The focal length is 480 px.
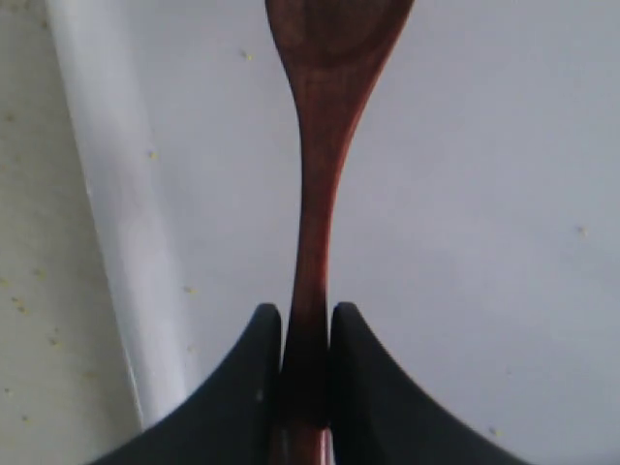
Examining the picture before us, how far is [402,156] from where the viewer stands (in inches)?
6.01

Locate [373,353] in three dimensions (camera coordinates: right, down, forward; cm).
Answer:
(1.3, 2.7, 9.2)

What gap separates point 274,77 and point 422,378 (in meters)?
0.110

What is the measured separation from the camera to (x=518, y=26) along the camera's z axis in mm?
148

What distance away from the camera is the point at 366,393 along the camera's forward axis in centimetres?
7.8

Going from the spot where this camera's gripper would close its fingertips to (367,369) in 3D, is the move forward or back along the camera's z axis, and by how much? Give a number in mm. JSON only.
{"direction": "back", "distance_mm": 34}

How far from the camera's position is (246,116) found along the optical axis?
0.152m

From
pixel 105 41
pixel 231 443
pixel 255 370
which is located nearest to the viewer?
pixel 231 443

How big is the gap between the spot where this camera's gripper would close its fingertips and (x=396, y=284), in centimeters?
4.8

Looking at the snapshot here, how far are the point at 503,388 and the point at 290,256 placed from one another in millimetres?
84

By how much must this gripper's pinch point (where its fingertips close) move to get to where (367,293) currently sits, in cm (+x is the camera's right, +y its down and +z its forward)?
(2.0, -0.5, 3.7)

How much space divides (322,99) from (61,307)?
11.6 centimetres

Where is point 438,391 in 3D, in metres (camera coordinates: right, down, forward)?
(0.044, 0.060, 0.161)

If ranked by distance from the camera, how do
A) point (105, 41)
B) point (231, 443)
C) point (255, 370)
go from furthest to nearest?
point (105, 41) → point (255, 370) → point (231, 443)

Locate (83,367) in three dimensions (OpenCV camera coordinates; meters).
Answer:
(-0.076, 0.053, 0.164)

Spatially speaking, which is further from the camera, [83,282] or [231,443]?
[83,282]

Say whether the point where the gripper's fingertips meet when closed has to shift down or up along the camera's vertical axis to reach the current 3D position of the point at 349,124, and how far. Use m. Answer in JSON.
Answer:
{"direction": "up", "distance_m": 0.052}

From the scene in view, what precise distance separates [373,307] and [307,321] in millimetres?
60

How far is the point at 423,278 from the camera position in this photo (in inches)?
6.17

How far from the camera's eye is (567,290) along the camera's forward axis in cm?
15.7

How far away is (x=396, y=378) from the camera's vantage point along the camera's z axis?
8.4 centimetres

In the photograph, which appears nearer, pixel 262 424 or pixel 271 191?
pixel 262 424

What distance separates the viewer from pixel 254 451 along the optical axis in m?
0.061

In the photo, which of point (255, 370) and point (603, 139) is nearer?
point (255, 370)

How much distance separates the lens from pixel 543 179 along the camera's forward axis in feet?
0.501

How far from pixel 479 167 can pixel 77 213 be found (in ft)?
0.432
